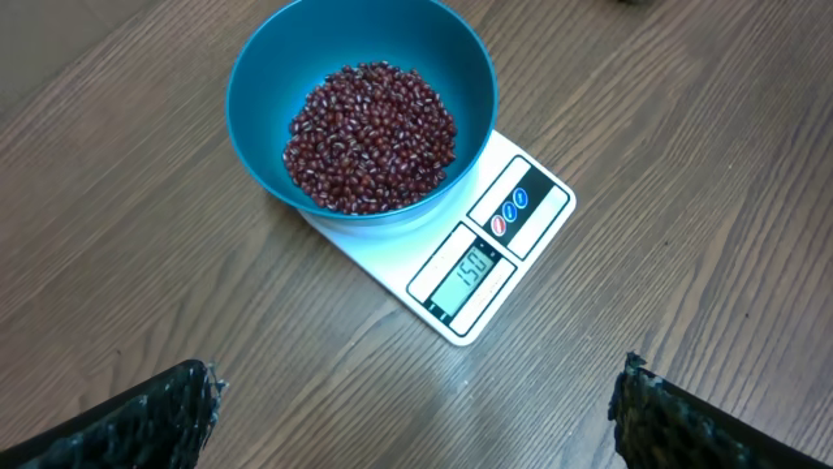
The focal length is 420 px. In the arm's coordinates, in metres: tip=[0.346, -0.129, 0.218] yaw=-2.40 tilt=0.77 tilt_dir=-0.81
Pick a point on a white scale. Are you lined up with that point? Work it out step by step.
White scale: at (522, 248)
Spot straight below the gripper: (422, 377)
Gap right in the picture ~ 0.074 m
Gap up in the picture ~ 0.093 m
Picture right, in the arm's axes = (cos(yaw), sin(yaw)) = (cos(-2.40), sin(-2.40)) = (-0.737, -0.675)
Picture up, in the arm's axes = (-sin(yaw), cos(yaw)) = (0.675, -0.737)
Move = gap right * picture right + gap up * picture up = 0.074 * (-0.737, -0.675) + 0.093 * (0.675, -0.737) = (0.008, -0.118) m
Goal = tip + move = (0.346, -0.129) + (0.008, -0.118) = (0.354, -0.247) m
Length of the move = sqrt(0.008**2 + (-0.118)**2) = 0.118 m
Lined up (within 0.02 m)? 0.118 >= 0.02, so no
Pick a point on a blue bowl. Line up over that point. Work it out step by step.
Blue bowl: at (260, 78)
Spot straight below the gripper: (422, 377)
Gap right in the picture ~ -0.109 m
Gap up in the picture ~ 0.191 m
Picture right, in the arm's axes = (cos(yaw), sin(yaw)) = (cos(-2.40), sin(-2.40)) = (-0.737, -0.675)
Picture up, in the arm's axes = (-sin(yaw), cos(yaw)) = (0.675, -0.737)
Move = gap right * picture right + gap up * picture up = -0.109 * (-0.737, -0.675) + 0.191 * (0.675, -0.737) = (0.209, -0.067) m
Goal = tip + move = (0.346, -0.129) + (0.209, -0.067) = (0.555, -0.196) m
Length of the move = sqrt(0.209**2 + (-0.067)**2) = 0.219 m
Lined up to begin with (within 0.02 m)? 0.219 >= 0.02, so no
